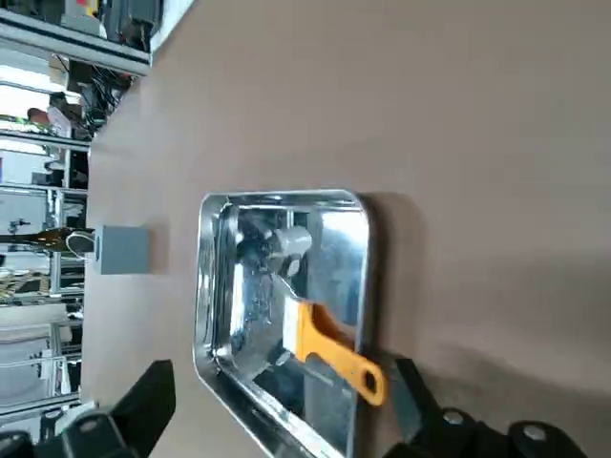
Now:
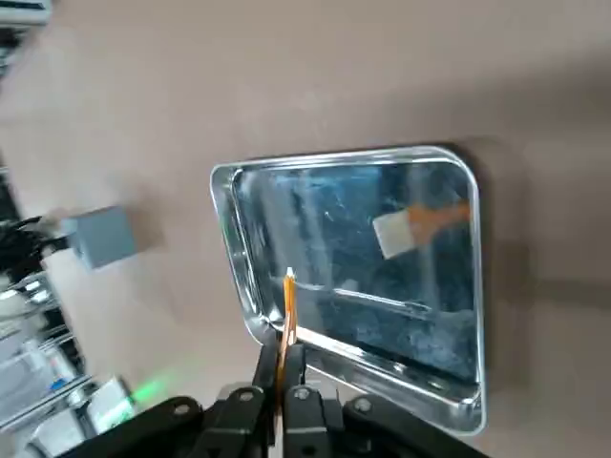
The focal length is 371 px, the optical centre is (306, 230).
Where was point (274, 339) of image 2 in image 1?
[214, 376]
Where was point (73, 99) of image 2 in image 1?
[144, 133]
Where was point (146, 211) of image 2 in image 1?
[162, 234]
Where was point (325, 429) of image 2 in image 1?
on the gripper
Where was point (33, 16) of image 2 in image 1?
[140, 67]
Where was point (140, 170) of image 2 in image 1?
[168, 197]
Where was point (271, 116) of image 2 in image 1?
[259, 161]
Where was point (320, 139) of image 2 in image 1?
[286, 185]
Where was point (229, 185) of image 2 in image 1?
[217, 215]
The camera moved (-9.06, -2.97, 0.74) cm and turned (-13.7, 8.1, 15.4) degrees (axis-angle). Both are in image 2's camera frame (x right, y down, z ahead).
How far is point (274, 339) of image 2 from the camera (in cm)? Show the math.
In image 1: (214, 376)
Lens distortion: small
Corrected for the turn = (214, 376) rotated by (13.7, -8.1, -15.4) degrees = (195, 310)
Parallax in x = 195 − 274 = -79 px
Pixels from centre = 195 − 306 = -111 px
Depth = (focal length × move right − pixels from centre × move ahead) ÷ parallax = (371 × (-9.06) − (-111) × 0.74) ÷ (-79) = (-3361.26 − (-82.14)) ÷ (-79) = -3279.12 ÷ (-79) = 41.5 cm
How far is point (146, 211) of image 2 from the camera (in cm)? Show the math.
In image 1: (162, 234)
Lens distortion: small
Corrected for the turn = (162, 234) rotated by (13.7, -8.1, -15.4) degrees = (90, 191)
Parallax in x = 90 − 146 = -56 px
Pixels from centre = 90 − 306 = -216 px
Depth = (focal length × move right − pixels from centre × move ahead) ÷ parallax = (371 × (-9.06) − (-216) × 0.74) ÷ (-56) = (-3361.26 − (-159.84)) ÷ (-56) = -3201.42 ÷ (-56) = 57.2 cm
